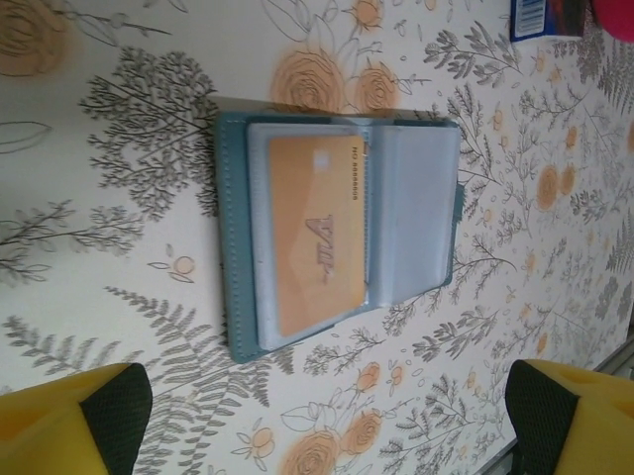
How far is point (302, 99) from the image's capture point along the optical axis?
171 mm

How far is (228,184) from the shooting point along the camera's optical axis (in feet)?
0.482

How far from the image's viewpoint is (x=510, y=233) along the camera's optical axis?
308 mm

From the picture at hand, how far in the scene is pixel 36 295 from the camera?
0.124m

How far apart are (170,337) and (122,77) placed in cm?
9.7

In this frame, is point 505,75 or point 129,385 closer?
point 129,385

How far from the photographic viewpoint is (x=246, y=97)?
6.10 inches

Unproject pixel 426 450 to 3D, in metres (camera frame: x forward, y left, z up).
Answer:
(0.288, -0.080, -0.160)

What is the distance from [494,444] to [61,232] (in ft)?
1.301

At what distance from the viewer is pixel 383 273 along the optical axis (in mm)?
203

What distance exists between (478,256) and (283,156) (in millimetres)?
191

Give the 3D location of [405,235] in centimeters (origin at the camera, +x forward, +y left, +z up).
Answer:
(20.8, -4.6, 0.2)

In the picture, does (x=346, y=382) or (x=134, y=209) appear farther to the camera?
(x=346, y=382)

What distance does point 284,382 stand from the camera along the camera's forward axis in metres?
0.193

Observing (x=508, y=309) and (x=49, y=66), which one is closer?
(x=49, y=66)

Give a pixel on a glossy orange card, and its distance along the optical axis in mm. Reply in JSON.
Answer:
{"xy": [317, 233], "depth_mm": 173}

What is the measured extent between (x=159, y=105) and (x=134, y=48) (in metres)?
0.019

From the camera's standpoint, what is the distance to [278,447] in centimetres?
19.8
